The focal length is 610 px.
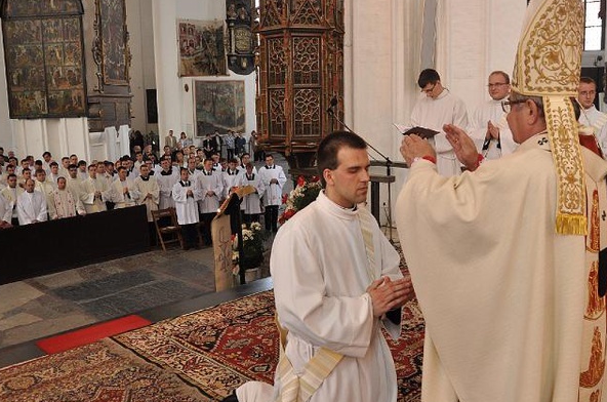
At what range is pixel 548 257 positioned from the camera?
2.08 metres

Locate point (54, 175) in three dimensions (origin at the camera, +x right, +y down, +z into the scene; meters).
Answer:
(-5.02, -0.51, 12.46)

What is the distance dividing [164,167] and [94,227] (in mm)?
3007

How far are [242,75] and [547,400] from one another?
75.8 ft

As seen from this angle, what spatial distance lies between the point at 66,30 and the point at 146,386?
12.5 metres

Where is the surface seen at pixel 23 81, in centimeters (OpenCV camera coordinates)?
(-705, -300, 1558)

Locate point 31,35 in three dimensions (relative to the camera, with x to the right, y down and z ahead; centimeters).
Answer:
(-666, -405, 1516)

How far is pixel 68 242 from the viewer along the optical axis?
32.6ft

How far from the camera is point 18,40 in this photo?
50.1 ft

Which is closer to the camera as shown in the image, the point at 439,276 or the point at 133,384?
the point at 439,276

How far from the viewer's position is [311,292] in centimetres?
282

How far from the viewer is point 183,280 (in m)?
9.17

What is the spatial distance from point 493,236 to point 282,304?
1.13 meters

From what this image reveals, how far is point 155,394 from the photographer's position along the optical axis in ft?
14.6

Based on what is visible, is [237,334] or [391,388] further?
[237,334]

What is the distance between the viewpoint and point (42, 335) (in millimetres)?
6887

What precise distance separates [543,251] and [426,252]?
404 millimetres

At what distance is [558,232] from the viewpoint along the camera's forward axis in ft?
6.73

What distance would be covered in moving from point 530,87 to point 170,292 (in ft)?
23.3

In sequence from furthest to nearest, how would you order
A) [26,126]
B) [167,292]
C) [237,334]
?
[26,126], [167,292], [237,334]

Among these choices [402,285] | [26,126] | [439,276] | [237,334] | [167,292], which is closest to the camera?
[439,276]

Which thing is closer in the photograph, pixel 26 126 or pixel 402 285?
pixel 402 285

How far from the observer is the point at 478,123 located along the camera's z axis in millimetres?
7508
